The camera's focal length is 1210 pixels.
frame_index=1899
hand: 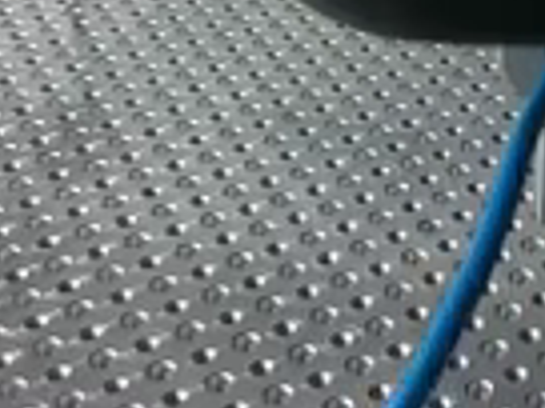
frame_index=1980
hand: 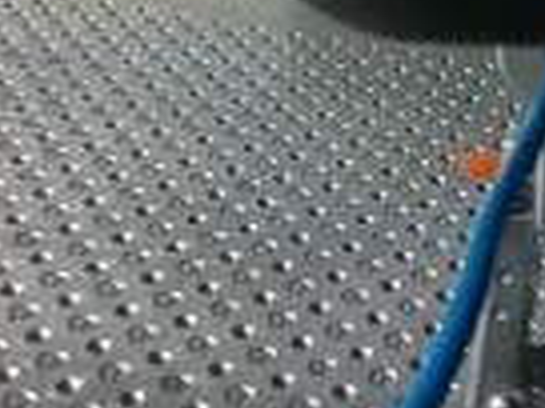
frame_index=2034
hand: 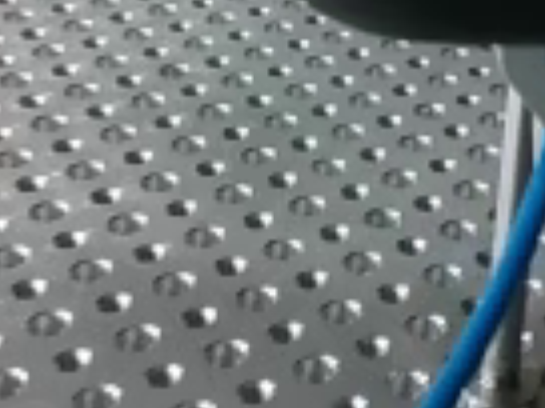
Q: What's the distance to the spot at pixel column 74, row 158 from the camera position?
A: 34 centimeters
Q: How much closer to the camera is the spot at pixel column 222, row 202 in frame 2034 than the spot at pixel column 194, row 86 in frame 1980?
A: 25 centimeters
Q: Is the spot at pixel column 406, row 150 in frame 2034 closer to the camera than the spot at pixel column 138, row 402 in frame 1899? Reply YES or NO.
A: YES
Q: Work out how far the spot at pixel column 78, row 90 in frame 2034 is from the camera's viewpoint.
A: 38 centimeters
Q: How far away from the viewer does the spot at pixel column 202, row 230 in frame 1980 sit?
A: 46 centimeters
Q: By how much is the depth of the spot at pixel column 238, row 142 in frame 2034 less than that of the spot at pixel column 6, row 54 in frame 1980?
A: 25 centimeters
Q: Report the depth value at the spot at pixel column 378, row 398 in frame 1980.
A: 38 centimeters
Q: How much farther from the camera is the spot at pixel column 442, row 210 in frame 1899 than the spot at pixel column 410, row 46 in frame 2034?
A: 7 centimeters
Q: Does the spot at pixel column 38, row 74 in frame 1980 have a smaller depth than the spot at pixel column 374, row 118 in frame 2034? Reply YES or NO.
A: NO
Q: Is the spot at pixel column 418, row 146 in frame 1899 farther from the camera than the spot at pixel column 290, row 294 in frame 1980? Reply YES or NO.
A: YES
